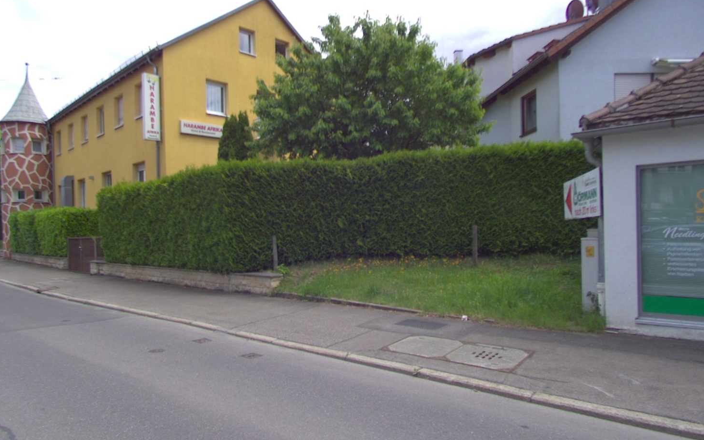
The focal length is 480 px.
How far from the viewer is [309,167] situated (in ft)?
35.2

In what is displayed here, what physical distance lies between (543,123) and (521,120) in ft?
5.52

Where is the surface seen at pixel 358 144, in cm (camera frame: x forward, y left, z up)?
(1202, -14, 182)

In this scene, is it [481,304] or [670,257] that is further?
[481,304]

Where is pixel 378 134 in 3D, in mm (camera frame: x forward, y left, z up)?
(12479, -652, 2147)

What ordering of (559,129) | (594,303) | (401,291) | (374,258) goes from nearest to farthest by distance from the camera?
(594,303) < (401,291) < (374,258) < (559,129)

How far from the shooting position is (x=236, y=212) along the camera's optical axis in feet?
35.1

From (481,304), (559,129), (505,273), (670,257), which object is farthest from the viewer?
(559,129)

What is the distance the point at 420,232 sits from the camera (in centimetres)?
1084

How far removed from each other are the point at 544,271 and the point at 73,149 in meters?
25.8

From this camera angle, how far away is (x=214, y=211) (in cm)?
1110

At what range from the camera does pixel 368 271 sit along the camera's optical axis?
413 inches

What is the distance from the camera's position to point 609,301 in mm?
7269

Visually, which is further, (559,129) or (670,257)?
(559,129)

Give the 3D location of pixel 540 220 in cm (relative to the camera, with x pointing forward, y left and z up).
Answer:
(1085, -409, -1)

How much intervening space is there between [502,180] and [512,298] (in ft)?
12.4

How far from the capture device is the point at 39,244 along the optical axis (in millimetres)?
22076

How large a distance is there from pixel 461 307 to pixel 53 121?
2906cm

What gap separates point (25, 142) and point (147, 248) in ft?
67.5

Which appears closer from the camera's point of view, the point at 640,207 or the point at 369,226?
the point at 640,207

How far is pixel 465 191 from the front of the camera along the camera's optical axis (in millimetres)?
10784

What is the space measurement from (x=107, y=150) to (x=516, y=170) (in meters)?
19.5

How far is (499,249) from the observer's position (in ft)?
35.8
